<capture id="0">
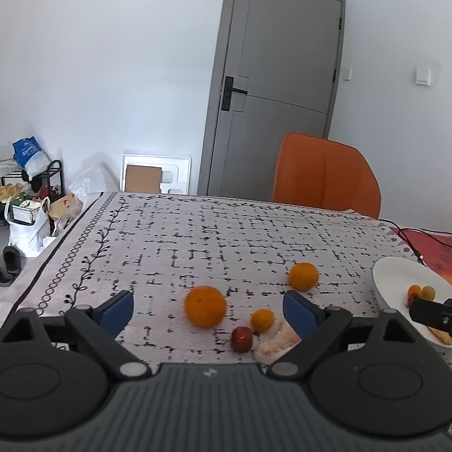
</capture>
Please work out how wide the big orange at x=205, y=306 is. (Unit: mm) I'd say 42 millimeters.
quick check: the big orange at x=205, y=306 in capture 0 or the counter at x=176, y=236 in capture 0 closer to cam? That would be the big orange.
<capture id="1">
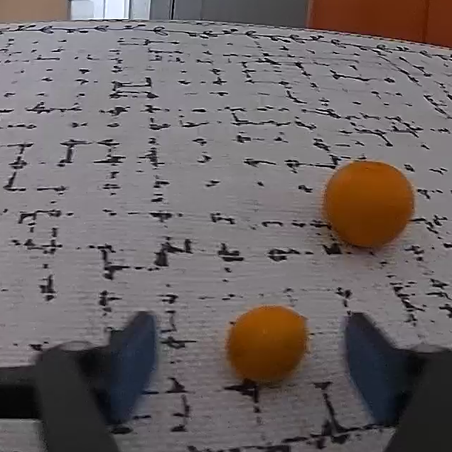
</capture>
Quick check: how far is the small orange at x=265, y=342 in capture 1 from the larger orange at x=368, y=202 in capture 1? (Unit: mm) About 80 millimeters apart.
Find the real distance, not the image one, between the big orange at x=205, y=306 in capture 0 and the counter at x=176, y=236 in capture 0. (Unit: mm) Best guess: 172 millimeters.
